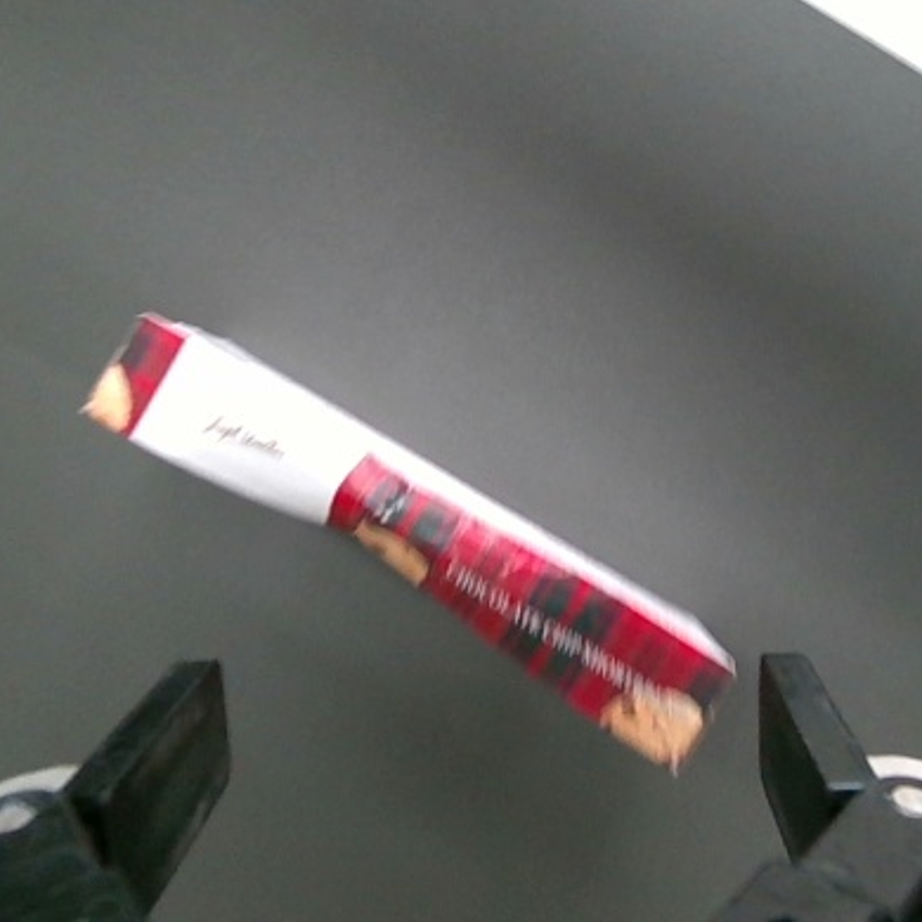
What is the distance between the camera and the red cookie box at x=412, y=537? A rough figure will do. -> About 0.32 m
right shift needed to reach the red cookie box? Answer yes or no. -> No
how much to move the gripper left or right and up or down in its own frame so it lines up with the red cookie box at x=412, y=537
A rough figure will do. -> 0.04 m left, then 0.03 m down
